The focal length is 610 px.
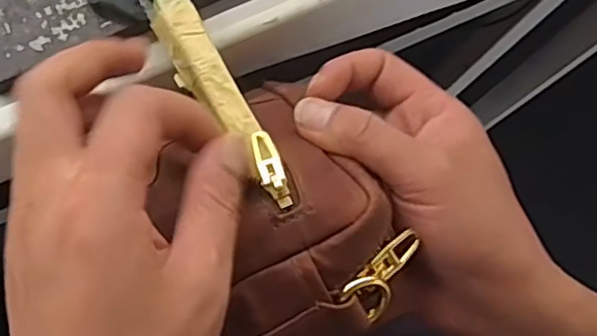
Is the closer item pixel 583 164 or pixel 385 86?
pixel 385 86

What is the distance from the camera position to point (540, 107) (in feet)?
6.17

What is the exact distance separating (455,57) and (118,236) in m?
0.61

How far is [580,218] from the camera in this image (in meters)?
1.90

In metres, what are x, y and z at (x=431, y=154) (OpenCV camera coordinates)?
(0.049, -0.006, 0.258)

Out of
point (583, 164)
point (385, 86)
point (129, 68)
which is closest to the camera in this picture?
point (129, 68)

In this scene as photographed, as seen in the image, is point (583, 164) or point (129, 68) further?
point (583, 164)

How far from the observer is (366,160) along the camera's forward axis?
25.9cm

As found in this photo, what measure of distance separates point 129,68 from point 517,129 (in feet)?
5.96

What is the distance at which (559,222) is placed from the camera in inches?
74.94

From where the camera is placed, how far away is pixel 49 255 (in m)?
0.18

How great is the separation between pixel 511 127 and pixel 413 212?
1771 mm

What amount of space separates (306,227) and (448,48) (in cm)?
54.4

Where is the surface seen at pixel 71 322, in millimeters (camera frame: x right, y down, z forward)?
(-68, 47, 176)

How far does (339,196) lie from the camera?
0.24m

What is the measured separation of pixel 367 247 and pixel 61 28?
6.54 inches

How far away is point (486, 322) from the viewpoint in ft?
0.92

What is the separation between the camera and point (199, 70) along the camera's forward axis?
24.7 centimetres

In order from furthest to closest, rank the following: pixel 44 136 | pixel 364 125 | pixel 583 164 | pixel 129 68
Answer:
1. pixel 583 164
2. pixel 364 125
3. pixel 129 68
4. pixel 44 136

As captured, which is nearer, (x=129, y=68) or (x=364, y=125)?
(x=129, y=68)

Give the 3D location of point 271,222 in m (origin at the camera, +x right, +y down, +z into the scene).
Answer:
(-0.011, 0.020, 0.232)

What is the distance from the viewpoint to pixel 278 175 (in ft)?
0.76

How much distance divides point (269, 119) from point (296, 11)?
59 mm
